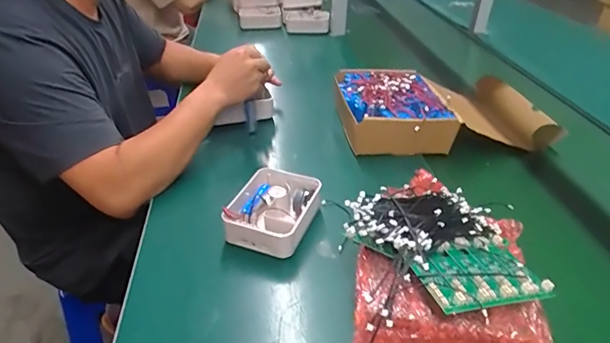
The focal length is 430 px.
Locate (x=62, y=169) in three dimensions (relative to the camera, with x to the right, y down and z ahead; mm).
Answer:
(-324, -3, 574)

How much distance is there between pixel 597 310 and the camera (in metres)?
0.633

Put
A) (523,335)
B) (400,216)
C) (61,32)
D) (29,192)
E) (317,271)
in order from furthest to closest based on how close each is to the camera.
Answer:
(29,192) → (61,32) → (317,271) → (400,216) → (523,335)

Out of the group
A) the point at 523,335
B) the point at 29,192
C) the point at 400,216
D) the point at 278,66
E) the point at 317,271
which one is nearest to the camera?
the point at 523,335

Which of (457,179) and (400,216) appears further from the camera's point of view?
(457,179)

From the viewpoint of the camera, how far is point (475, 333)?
381 millimetres

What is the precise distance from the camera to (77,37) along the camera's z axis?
2.080 ft

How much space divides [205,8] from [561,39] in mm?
1380

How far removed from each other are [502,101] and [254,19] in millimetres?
737

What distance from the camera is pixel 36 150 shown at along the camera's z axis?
1.882ft

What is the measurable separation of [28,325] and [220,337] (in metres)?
1.137

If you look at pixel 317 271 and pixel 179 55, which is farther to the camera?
pixel 179 55

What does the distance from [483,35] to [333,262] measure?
3.350 feet

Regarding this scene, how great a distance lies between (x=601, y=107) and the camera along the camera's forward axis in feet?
5.942

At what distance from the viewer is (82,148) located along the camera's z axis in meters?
0.565

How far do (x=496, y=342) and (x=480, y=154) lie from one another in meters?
0.412

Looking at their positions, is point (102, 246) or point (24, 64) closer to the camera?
point (24, 64)

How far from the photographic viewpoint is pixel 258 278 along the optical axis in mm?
527

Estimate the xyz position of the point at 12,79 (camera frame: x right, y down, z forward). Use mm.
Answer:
(-372, -117, 545)

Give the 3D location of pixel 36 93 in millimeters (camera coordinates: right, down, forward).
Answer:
(-346, -101, 553)

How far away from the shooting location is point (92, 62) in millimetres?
664

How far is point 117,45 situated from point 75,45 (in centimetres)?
18.9

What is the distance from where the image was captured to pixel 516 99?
818mm
